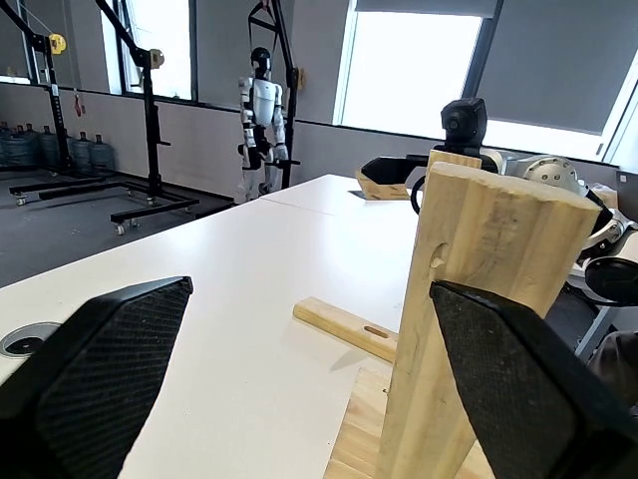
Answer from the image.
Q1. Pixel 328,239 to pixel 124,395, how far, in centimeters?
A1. 62.2

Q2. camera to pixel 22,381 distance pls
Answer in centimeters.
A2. 4.7

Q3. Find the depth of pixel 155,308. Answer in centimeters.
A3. 7.8

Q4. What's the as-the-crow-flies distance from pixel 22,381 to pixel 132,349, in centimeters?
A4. 2.2

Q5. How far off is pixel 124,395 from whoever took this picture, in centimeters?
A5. 6.6

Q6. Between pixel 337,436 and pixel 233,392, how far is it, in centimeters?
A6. 10.8

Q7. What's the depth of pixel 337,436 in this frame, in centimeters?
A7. 24.2

